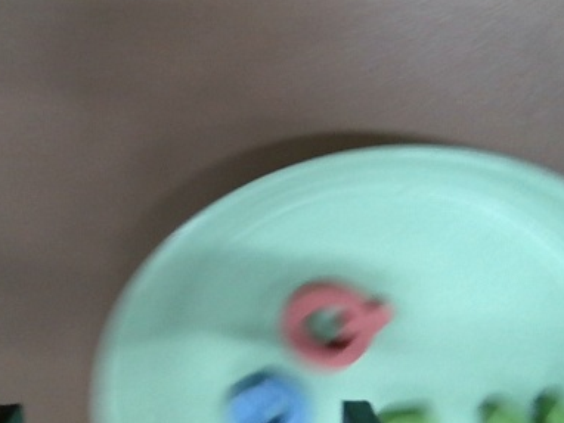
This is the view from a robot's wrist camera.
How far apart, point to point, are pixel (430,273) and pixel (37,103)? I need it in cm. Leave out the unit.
14.7
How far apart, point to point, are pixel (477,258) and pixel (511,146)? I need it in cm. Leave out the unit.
3.9
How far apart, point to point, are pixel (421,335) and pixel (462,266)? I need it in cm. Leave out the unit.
3.0
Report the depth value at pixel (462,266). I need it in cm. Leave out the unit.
20.2
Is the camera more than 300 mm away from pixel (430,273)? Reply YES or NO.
NO
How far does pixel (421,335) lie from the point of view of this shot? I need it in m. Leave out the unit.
0.211
